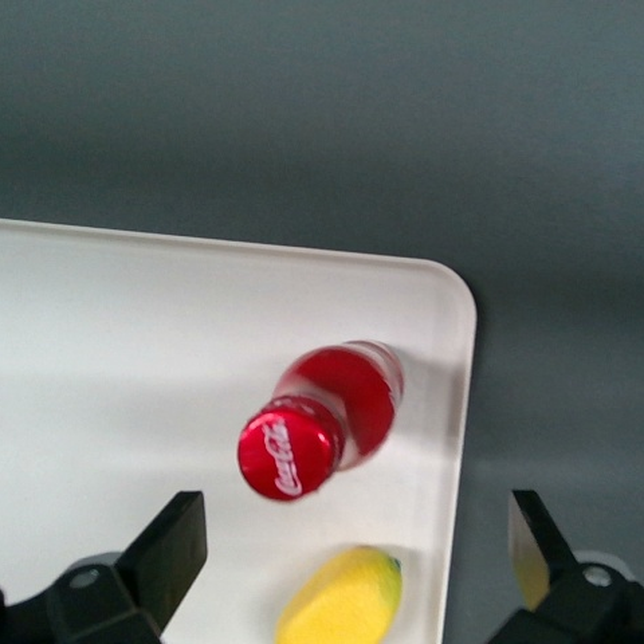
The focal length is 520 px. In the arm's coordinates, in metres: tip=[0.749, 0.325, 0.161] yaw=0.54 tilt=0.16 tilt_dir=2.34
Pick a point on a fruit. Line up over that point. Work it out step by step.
Fruit: pixel (342, 596)
Going straight down, the gripper lands at: (364, 464)
Offset right in the picture ≈ -0.020 m
Offset up in the picture ≈ -0.090 m
Picture right, in the arm's axes = (cos(yaw), sin(yaw)) = (cos(0.54), sin(0.54)) = (0.858, 0.514)
Picture up, in the arm's axes = (-sin(yaw), cos(yaw)) = (-0.514, 0.858)
Move = offset right · picture right + offset up · picture up = -0.020 · (0.858, 0.514) + (-0.090) · (-0.514, 0.858) = (0.029, -0.087) m
New position = tip + move = (0.749, 0.325) + (0.029, -0.087) = (0.778, 0.238) m
Length of the move = √(0.029² + (-0.087)²) = 0.092 m
Already lined up (within 0.02 m)? 0.092 ≥ 0.02, so no
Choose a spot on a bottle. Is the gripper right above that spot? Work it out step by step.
Bottle: pixel (326, 417)
Going straight down, the gripper lands at: (364, 464)
Offset right in the picture ≈ -0.007 m
Offset up in the picture ≈ 0.025 m
Picture right, in the arm's axes = (cos(yaw), sin(yaw)) = (cos(0.54), sin(0.54)) = (0.858, 0.514)
Picture up, in the arm's axes = (-sin(yaw), cos(yaw)) = (-0.514, 0.858)
Move = offset right · picture right + offset up · picture up = -0.007 · (0.858, 0.514) + 0.025 · (-0.514, 0.858) = (-0.019, 0.018) m
New position = tip + move = (0.749, 0.325) + (-0.019, 0.018) = (0.730, 0.343) m
Length of the move = √((-0.019)² + 0.018²) = 0.026 m
Lined up (within 0.02 m)? 0.026 ≥ 0.02, so no
